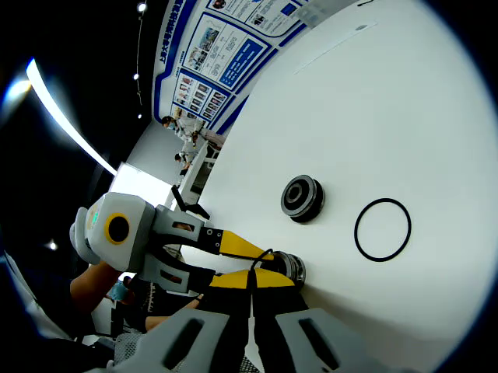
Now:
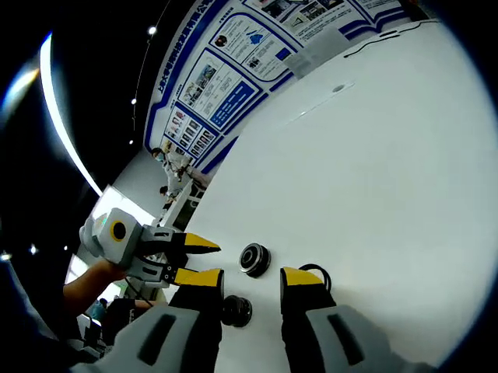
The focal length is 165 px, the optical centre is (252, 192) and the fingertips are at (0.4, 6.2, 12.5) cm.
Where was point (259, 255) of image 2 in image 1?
[312, 190]
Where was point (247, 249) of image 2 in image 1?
[291, 183]
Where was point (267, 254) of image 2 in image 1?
[320, 190]
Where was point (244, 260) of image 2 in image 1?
[290, 199]
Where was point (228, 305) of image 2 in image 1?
[274, 264]
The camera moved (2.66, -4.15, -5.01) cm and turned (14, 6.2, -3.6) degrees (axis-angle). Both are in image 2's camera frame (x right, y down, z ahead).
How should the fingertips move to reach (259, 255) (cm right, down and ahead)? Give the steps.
Match in image 1: (312, 190)
Lens distortion: small
Corrected for the turn = (312, 190) rotated by (-14, -6.2, 3.6) degrees = (293, 234)
Disparity in x = 293 − 259 = 34 px
Pixels from centre = 293 − 252 = 41 px
Depth = (focal length × move right − pixels from centre × move ahead) ÷ disparity = (165 × 2.66 − 41 × (-5.01)) ÷ 34 = (438.9 − (-205.41)) ÷ 34 = 644.31 ÷ 34 = 19.0 cm
Right of the camera ≈ 0.9 cm
Down from the camera ≈ 7.6 cm
Offset = (right, down, depth) − fingertips = (0.9, 7.6, 19.0) − (0.4, 6.2, 12.5) = (0.5, 1.4, 6.5) cm
Between the fingers? no
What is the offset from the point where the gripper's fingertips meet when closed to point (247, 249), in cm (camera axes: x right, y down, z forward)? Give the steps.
Match in image 1: (291, 183)
Lens distortion: small
Corrected for the turn = (291, 183) rotated by (-14, -6.2, 3.6) degrees = (272, 225)
Disparity in x = 272 − 247 = 25 px
Pixels from centre = 272 − 252 = 20 px
Depth = (focal length × move right − pixels from centre × move ahead) ÷ disparity = (165 × 2.66 − 20 × (-5.01)) ÷ 25 = (438.9 − (-100.2)) ÷ 25 = 539.1 ÷ 25 = 21.6 cm
Right of the camera ≈ -0.7 cm
Down from the camera ≈ 7.8 cm
Offset = (right, down, depth) − fingertips = (-0.7, 7.8, 21.6) − (0.4, 6.2, 12.5) = (-1.1, 1.6, 9.1) cm
Between the fingers? no
